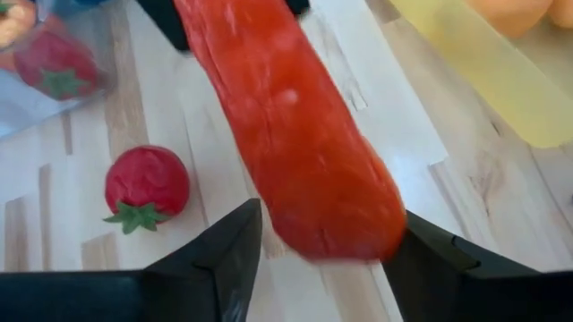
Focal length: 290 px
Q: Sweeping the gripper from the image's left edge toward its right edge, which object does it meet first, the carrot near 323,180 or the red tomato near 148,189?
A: the red tomato
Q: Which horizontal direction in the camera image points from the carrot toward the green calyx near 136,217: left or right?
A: left
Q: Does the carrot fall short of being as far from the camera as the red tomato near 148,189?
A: yes
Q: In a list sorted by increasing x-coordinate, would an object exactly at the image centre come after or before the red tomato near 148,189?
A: after
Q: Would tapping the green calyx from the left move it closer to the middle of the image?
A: yes
